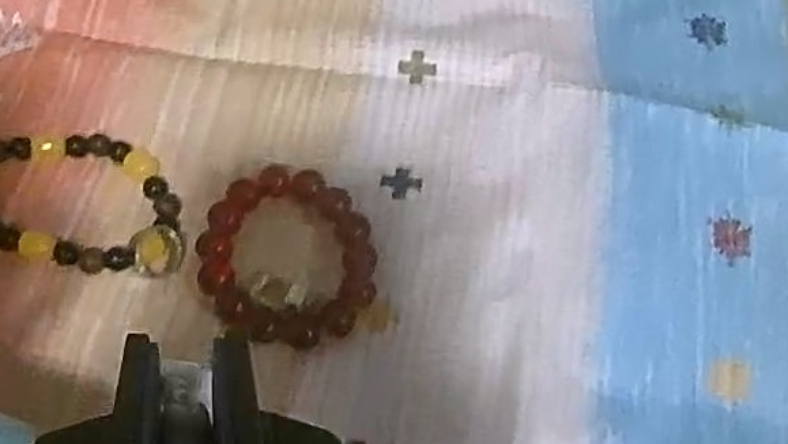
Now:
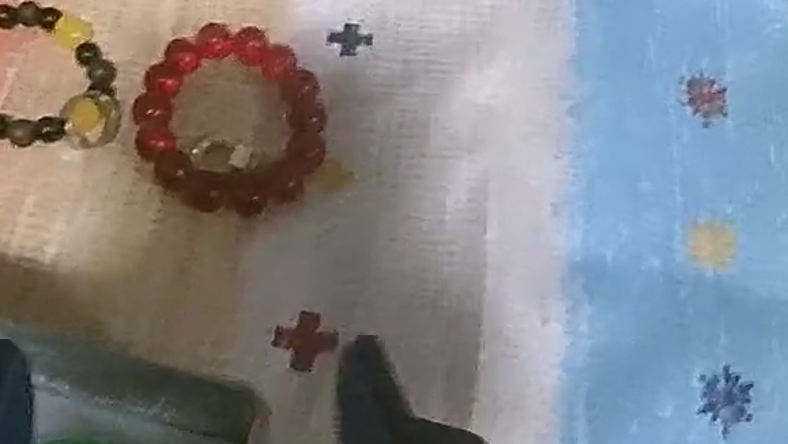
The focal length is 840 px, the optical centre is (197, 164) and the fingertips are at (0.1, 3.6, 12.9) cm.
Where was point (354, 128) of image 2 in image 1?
[401, 270]
